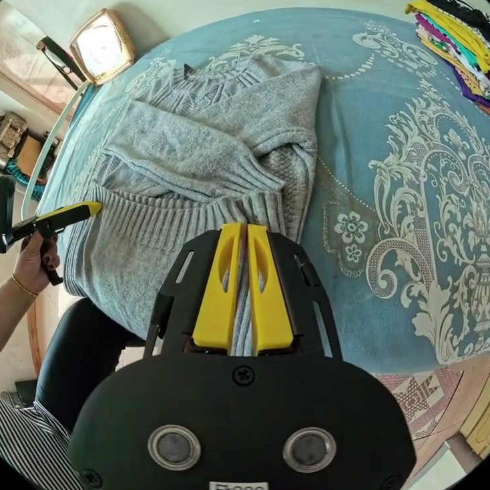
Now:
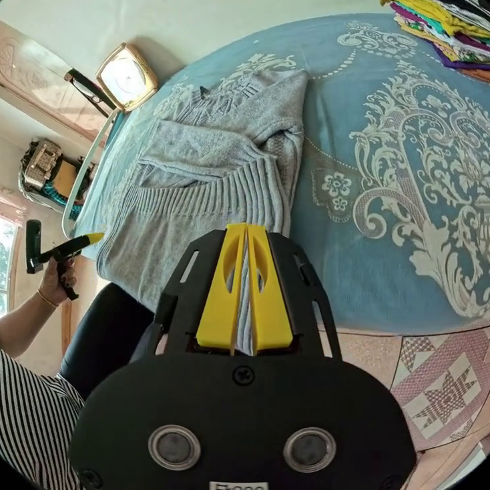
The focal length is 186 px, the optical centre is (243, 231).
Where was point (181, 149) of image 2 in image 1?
[154, 143]
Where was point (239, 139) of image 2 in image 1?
[233, 145]
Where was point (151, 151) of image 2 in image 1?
[117, 139]
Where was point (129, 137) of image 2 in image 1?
[96, 116]
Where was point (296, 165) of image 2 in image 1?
[306, 195]
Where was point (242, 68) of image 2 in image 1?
[238, 48]
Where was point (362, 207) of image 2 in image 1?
[376, 261]
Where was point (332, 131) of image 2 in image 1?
[350, 153]
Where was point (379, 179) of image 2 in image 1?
[397, 227]
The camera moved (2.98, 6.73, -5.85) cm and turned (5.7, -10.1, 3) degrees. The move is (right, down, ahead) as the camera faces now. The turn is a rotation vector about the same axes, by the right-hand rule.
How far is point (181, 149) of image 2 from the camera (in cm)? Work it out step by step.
In image 1: (154, 143)
Lens distortion: too large to triangulate
Depth by eye ~ 39.5 cm
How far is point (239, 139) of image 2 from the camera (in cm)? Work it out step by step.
In image 1: (233, 145)
Lens distortion: too large to triangulate
Depth by eye ~ 29.2 cm
